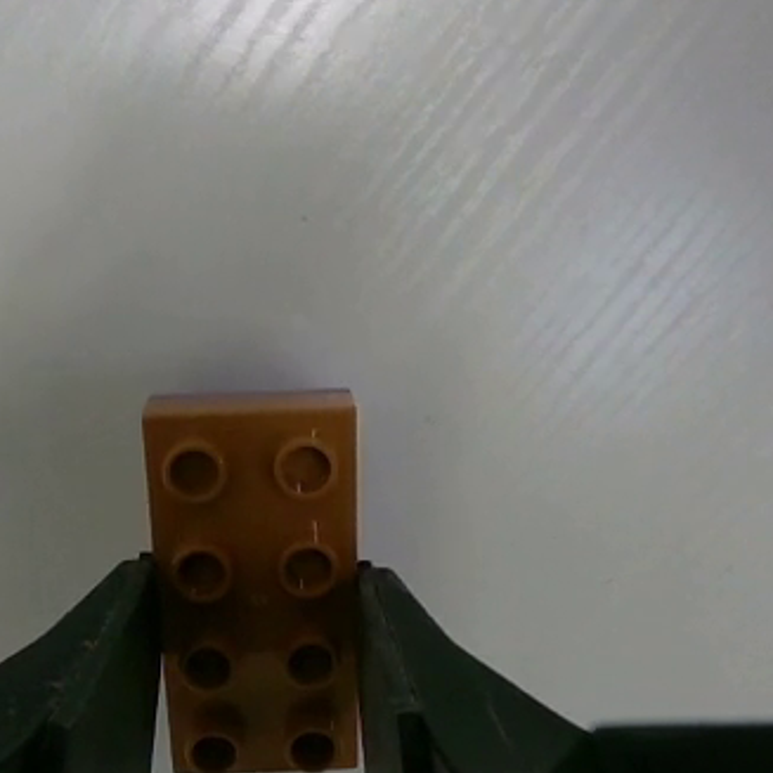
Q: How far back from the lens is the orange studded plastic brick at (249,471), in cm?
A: 13.2 cm
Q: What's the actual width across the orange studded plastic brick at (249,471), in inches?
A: 1.1 in
